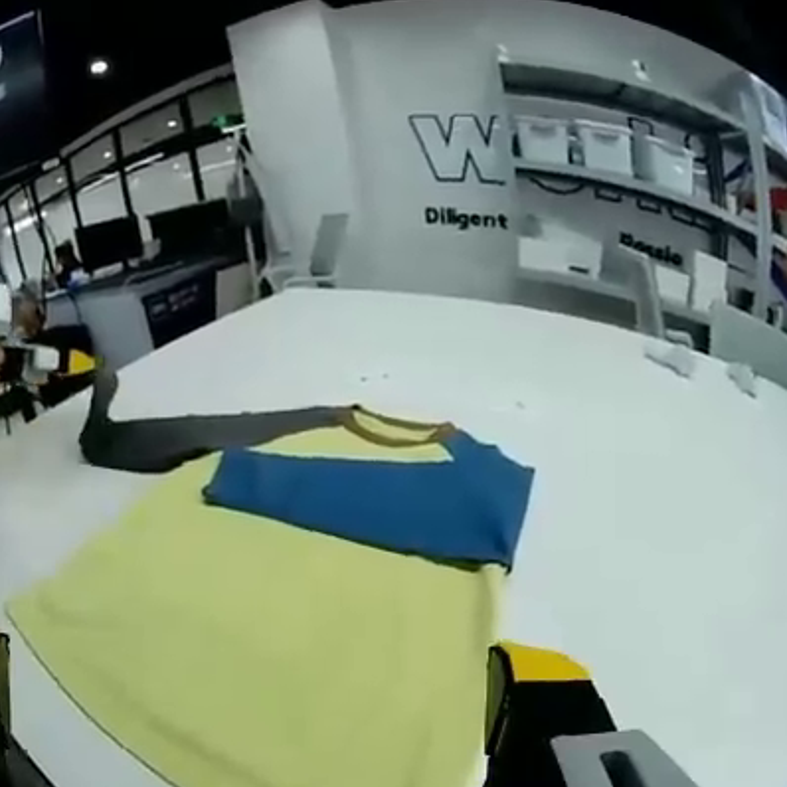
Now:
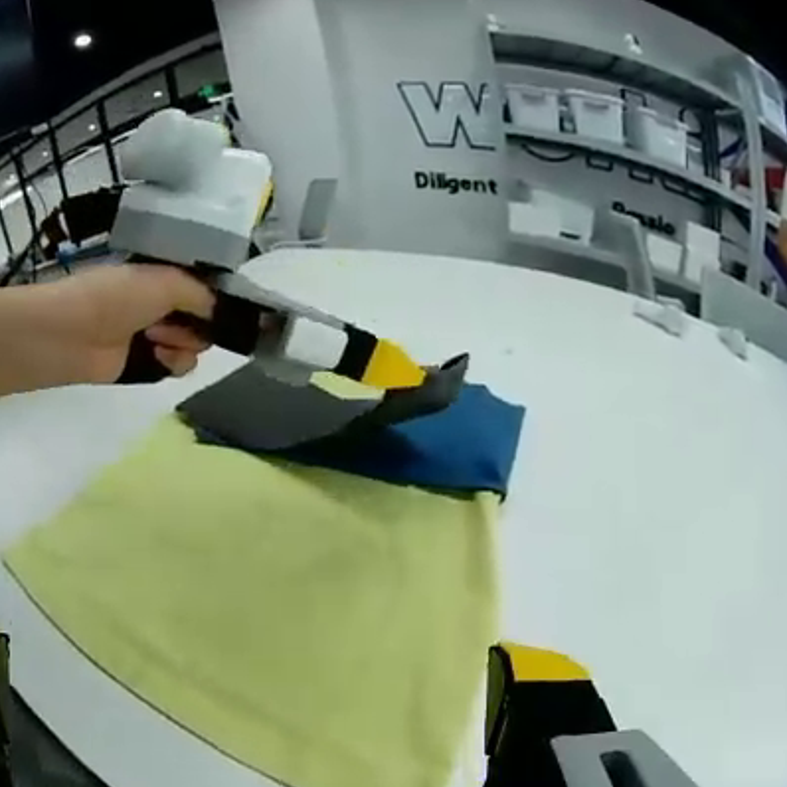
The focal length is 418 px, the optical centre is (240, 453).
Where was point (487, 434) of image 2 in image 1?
[495, 498]
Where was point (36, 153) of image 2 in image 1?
[49, 179]
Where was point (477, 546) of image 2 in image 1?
[481, 619]
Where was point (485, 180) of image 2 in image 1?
[495, 215]
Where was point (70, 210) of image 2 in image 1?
[83, 239]
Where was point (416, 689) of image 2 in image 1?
[410, 760]
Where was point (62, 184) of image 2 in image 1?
[76, 212]
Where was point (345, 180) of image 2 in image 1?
[356, 216]
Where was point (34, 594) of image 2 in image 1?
[37, 648]
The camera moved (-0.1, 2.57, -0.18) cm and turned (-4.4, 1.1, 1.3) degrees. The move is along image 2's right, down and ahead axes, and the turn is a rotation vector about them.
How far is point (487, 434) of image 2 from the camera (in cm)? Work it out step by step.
Same point in image 1: (495, 498)
Lens distortion: too large to triangulate
Depth ~ 33.1 cm
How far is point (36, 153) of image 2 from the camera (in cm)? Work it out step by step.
Same point in image 1: (49, 179)
Lens distortion: too large to triangulate
Depth ~ 384.7 cm
